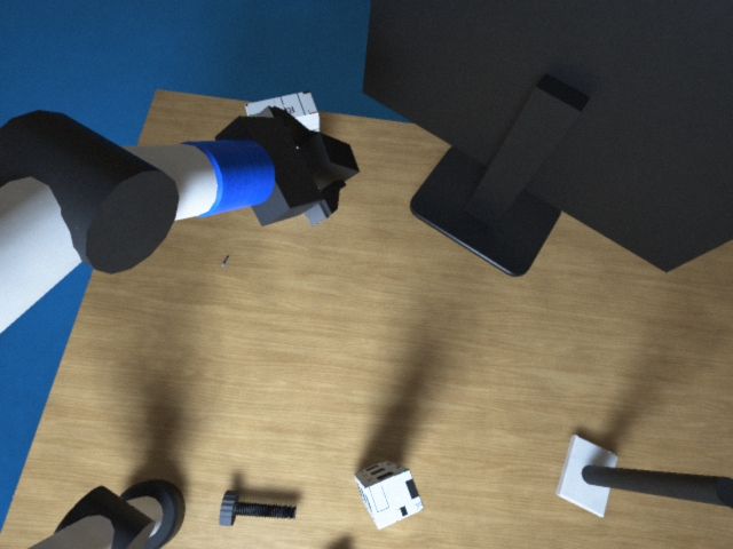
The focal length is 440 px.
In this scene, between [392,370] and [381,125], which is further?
[381,125]

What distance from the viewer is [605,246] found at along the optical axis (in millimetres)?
734

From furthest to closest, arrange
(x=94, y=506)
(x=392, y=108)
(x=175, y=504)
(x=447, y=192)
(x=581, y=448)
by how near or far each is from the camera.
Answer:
1. (x=447, y=192)
2. (x=392, y=108)
3. (x=581, y=448)
4. (x=175, y=504)
5. (x=94, y=506)

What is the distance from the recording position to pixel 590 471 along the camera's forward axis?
22.45 inches

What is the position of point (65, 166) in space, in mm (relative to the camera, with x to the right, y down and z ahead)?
(-137, -49, 201)

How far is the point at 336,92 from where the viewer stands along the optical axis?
1.613 meters

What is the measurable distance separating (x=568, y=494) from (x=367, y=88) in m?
0.636

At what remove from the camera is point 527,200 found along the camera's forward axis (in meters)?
0.742

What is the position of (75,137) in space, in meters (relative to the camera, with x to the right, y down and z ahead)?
(-0.140, -0.066, 0.211)

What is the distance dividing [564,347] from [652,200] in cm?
24.3

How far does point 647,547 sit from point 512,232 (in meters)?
0.466

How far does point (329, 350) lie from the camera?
0.635 m

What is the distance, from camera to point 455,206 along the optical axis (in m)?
0.727

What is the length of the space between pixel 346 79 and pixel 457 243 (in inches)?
45.98

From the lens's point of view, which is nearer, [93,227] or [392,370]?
[93,227]

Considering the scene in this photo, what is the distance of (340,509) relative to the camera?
1.850 ft

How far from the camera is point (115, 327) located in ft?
2.044
